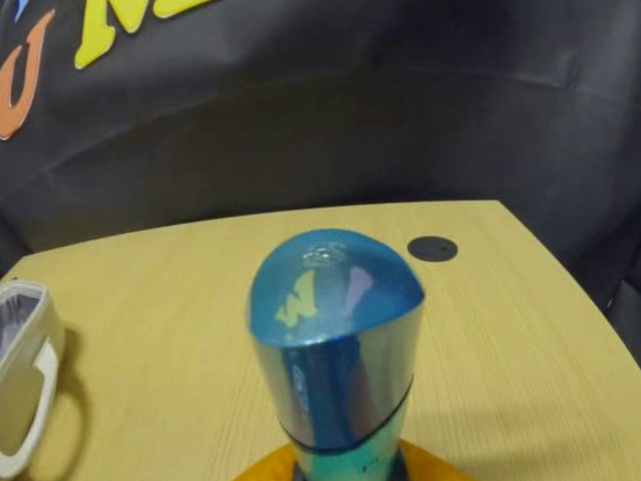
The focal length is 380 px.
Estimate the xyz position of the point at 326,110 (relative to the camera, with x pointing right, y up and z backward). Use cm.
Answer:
(0.7, 23.2, -56.6)

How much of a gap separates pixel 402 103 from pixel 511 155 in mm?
203

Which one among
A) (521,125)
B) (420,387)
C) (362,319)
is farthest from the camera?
(521,125)

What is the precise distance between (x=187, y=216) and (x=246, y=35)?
14.76 inches

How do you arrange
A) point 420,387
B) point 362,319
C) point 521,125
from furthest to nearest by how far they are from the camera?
point 521,125, point 420,387, point 362,319

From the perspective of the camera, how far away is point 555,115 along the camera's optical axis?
0.52 meters

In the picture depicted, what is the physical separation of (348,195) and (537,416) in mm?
493

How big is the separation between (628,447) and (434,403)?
148 millimetres

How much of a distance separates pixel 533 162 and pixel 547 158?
0.095ft

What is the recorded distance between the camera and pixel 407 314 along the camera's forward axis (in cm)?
6.6

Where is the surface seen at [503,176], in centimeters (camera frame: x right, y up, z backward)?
(30.3, 13.4, -58.6)

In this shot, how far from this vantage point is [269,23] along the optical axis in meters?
0.49

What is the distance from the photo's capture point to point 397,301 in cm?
6.6

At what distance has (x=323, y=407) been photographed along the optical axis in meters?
0.07

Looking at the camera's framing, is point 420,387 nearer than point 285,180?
Yes

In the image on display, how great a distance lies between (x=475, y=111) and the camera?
540 millimetres

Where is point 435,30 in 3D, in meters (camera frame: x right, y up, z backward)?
(0.163, 0.374, -0.484)

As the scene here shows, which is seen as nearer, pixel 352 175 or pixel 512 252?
pixel 512 252

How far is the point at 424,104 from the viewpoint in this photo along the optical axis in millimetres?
546

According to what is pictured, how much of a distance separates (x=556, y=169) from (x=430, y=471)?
0.64 m

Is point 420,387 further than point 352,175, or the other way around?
point 352,175

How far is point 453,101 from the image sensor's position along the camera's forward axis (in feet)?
1.76

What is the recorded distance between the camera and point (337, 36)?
19.80 inches
